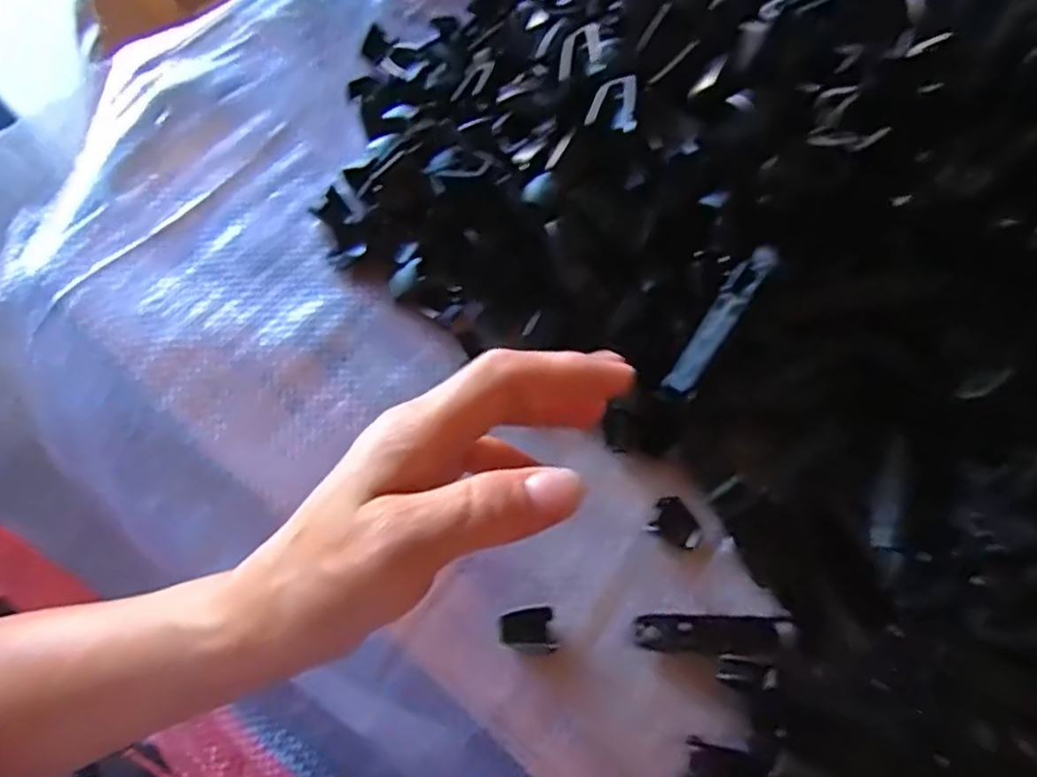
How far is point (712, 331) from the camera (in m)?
0.282
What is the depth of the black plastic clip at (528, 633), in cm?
29.3
